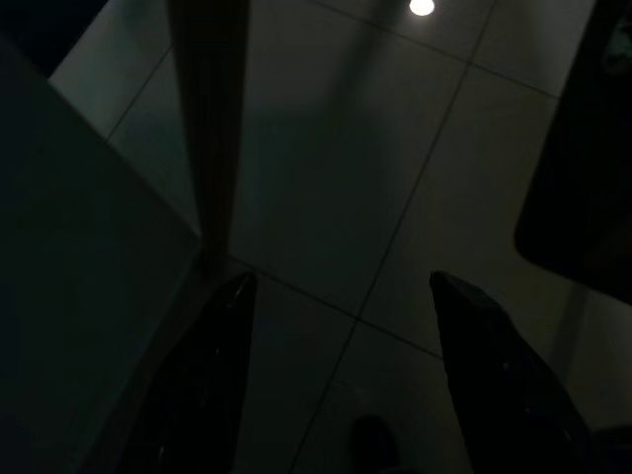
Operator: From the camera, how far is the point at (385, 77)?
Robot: 0.850 metres
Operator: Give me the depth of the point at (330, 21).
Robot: 0.887 metres
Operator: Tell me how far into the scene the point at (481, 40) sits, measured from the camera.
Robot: 0.870 metres
